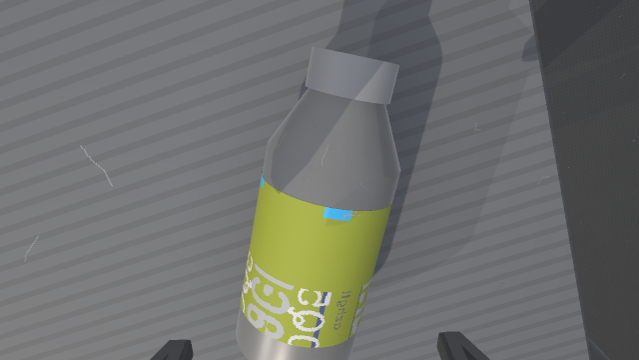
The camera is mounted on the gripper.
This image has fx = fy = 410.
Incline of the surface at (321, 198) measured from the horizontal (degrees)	7
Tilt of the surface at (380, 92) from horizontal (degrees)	39
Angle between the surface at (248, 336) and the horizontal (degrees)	51
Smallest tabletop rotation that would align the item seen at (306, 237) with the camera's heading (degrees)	15
